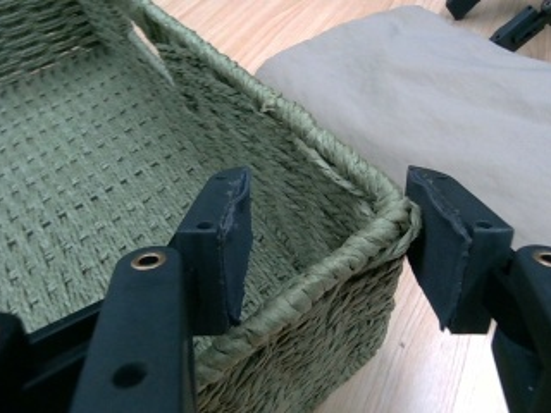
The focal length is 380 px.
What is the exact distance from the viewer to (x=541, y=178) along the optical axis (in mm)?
176

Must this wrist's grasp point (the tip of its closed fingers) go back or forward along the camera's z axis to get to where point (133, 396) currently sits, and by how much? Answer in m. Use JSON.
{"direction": "back", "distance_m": 0.064}

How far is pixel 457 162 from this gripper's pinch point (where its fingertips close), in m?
0.117

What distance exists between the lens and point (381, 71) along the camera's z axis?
246 mm

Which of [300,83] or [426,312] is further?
[300,83]

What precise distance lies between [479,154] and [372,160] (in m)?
0.057

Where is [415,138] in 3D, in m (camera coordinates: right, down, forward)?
(0.081, -0.039, 0.210)

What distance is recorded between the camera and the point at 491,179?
7.15 inches

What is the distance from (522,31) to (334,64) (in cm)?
14.8

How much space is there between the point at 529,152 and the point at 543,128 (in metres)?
0.020

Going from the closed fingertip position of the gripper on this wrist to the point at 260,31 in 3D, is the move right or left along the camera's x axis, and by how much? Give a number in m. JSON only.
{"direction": "left", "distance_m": 0.032}

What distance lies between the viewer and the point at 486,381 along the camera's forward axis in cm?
16.3

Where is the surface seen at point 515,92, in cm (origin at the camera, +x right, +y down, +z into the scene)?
(14.0, -6.7, 20.7)

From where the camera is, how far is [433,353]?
0.570 ft

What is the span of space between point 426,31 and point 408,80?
69 millimetres

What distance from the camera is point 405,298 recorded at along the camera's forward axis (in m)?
0.192

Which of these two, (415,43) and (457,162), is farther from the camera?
(415,43)

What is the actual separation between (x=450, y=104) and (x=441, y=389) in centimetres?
15.6

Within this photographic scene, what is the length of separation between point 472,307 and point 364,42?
9.61 inches

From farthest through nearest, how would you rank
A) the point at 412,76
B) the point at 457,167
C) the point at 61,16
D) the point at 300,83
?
the point at 61,16 > the point at 300,83 > the point at 412,76 > the point at 457,167

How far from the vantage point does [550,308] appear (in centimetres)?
5.5

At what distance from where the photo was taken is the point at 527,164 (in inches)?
7.12

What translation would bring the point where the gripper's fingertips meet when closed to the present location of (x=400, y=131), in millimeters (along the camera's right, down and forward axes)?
(55, -46, 105)

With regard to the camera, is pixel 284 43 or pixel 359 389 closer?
pixel 359 389

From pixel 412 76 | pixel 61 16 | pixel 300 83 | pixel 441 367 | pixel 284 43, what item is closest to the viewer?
pixel 441 367

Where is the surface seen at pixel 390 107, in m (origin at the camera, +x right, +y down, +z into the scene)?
(0.071, -0.061, 0.227)

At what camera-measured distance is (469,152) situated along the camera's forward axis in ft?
0.634
